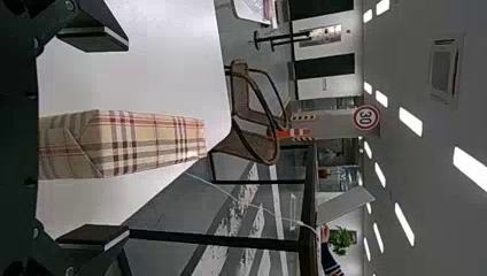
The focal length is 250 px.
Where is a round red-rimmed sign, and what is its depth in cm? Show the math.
Location: (368, 114)
Endpoints: (354, 117), (379, 117)
Span in the image = 379 - 354 = 25 px
True span: about 42.8 cm
Distance from the camera = focal length * true span / span in the image = 250 * 42.8 / 25 = 428.0 cm
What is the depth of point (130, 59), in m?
0.279
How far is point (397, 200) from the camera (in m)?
5.828
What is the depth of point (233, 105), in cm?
177.9
